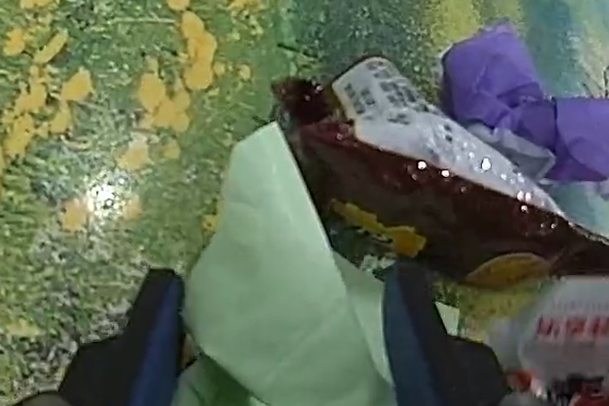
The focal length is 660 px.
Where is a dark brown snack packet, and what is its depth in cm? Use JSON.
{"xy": [381, 159], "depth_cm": 13.9}
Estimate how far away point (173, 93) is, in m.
0.175
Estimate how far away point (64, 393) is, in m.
0.081
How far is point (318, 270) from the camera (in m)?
0.112
